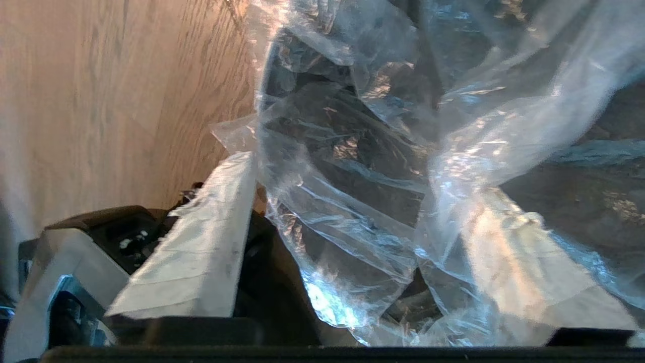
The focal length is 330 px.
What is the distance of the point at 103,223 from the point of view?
0.398 m

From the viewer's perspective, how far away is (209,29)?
0.530 meters

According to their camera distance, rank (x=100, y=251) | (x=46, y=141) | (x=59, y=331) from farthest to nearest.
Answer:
(x=46, y=141)
(x=59, y=331)
(x=100, y=251)

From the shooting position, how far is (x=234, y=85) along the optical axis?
0.541 m

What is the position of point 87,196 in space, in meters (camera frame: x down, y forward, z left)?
(0.032, 0.814, 0.593)

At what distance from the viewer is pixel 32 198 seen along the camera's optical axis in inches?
36.88

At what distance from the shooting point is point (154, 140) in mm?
659

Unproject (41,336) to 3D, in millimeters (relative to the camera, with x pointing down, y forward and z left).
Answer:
(245, 520, 451)

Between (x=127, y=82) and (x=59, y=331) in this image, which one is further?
(x=127, y=82)

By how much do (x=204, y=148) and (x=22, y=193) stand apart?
0.751m

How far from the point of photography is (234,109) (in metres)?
0.554

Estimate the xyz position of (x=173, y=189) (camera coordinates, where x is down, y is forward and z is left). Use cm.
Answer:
(1.3, 67.3, 31.1)

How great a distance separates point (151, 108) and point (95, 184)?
0.301 metres

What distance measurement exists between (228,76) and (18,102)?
0.690 meters

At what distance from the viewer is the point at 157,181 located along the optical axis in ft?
2.252

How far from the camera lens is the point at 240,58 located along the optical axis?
20.53 inches

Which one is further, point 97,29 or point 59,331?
point 97,29

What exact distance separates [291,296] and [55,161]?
74.5 cm

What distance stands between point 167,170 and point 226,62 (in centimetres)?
26.9

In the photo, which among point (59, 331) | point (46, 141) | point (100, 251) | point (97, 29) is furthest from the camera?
point (46, 141)

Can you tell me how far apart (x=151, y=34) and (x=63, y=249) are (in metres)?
0.395

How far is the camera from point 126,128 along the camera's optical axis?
684 millimetres
